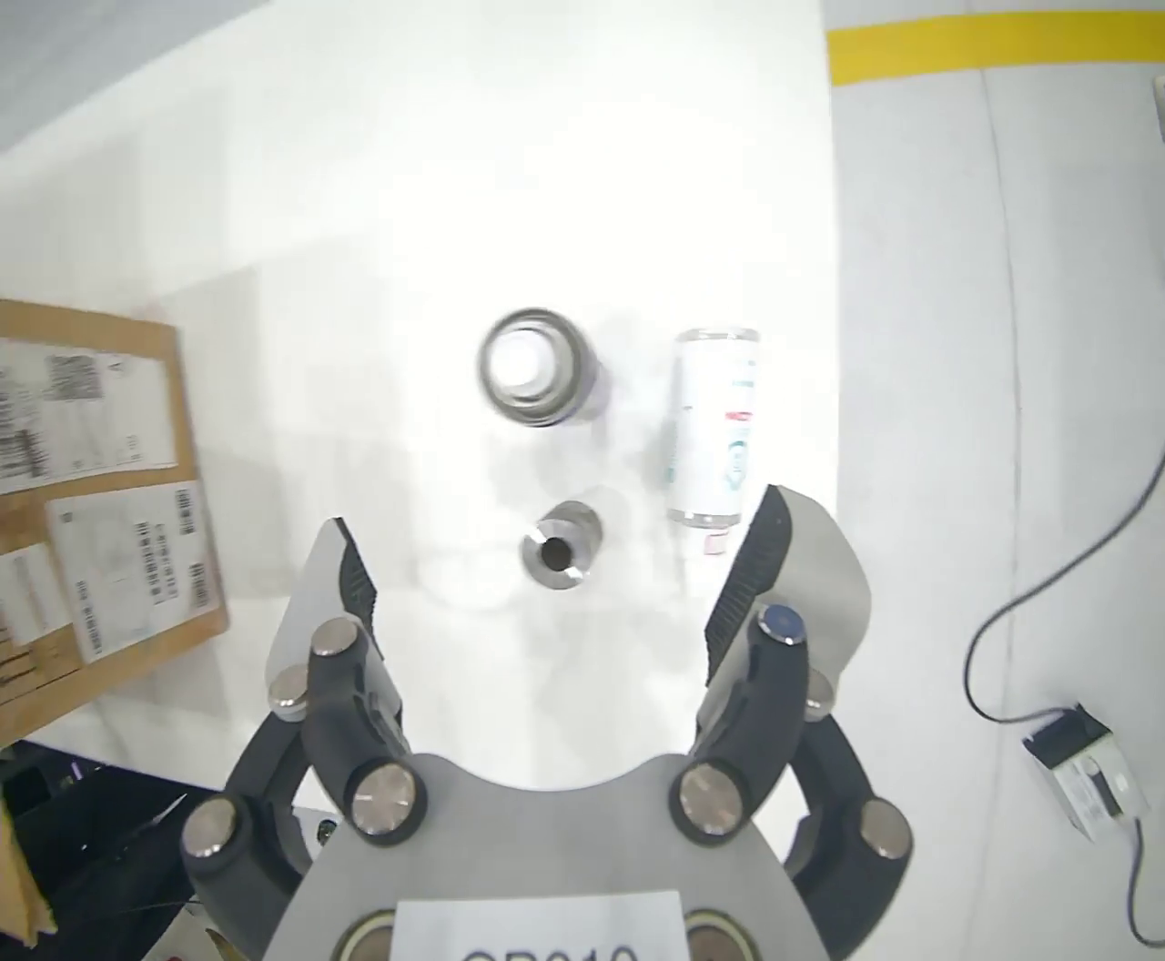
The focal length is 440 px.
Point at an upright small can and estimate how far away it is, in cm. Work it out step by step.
Pixel: (536, 379)
Endpoints: (511, 420), (563, 316)
Size in the image = sqrt((563 - 511)^2 + (420 - 316)^2) = 116 px
Real size: about 4.3 cm
Depth = focal length * real size / size in the image = 440 * 4.3 / 116 = 16.3 cm
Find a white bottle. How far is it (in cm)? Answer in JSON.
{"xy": [714, 429], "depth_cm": 20.6}
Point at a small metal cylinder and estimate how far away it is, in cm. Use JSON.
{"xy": [562, 544], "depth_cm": 22.3}
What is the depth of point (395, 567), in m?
0.297
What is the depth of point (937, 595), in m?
0.709
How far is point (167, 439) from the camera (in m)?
0.294
